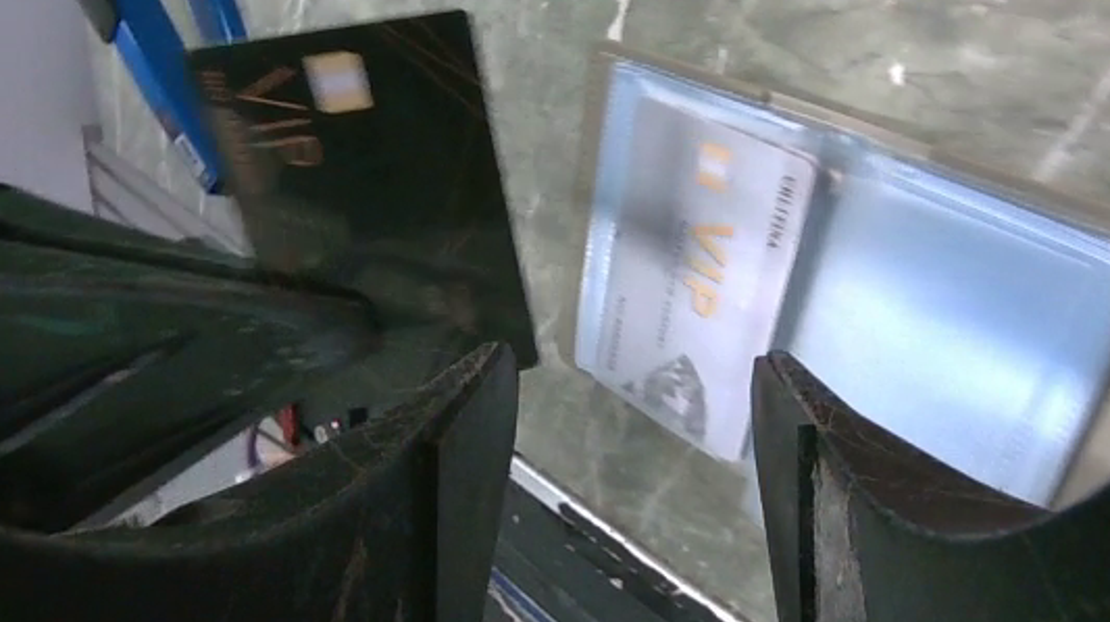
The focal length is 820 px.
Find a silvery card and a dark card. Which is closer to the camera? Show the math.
Silvery card: at (713, 211), depth ≈ 20.3 cm
Dark card: at (355, 134), depth ≈ 16.0 cm
Comparison: 16.0 < 20.3
Closer to the camera: dark card
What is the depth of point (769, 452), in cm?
12.1
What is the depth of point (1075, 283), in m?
0.154
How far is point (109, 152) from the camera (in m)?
0.575
